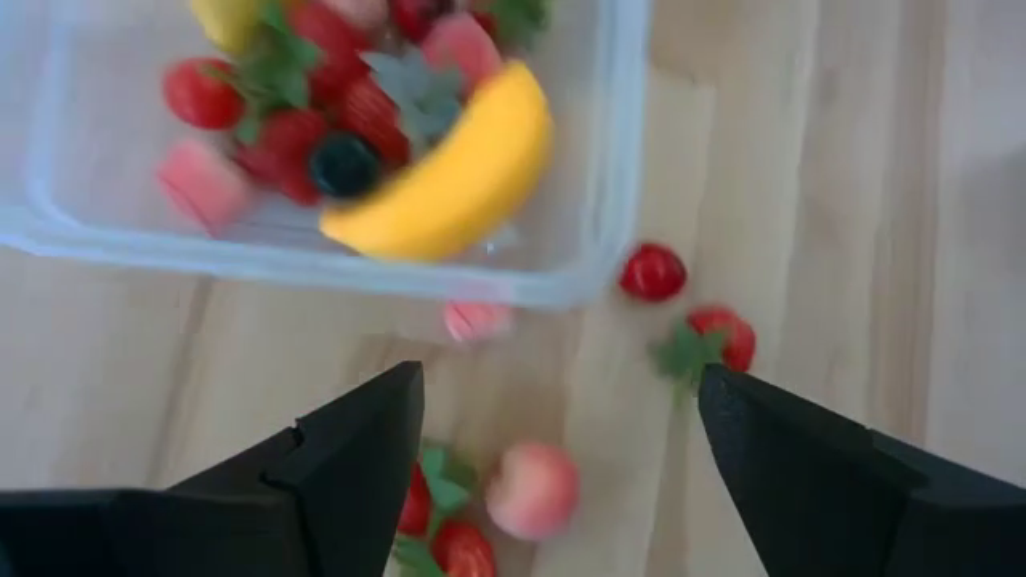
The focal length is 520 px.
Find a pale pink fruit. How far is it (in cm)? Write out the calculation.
Location: (533, 491)
Opposite edges: (514, 535), (556, 447)
Size in pixels = √((556 − 514)² + (535 − 447)²) = 98 px
Actual size ≈ 3.5 cm
Distance = focal length × actual size / size in pixels = 520 × 3.5 / 98 = 18.6 cm
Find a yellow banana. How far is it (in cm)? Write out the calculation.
Location: (441, 169)
Opposite edges: (428, 153), (492, 230)
Size in pixels = √((492 − 428)² + (230 − 153)²) = 100 px
Actual size ≈ 3.8 cm
Distance = focal length × actual size / size in pixels = 520 × 3.8 / 100 = 19.8 cm
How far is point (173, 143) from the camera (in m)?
0.20
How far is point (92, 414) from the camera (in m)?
0.18
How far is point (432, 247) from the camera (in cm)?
19.4
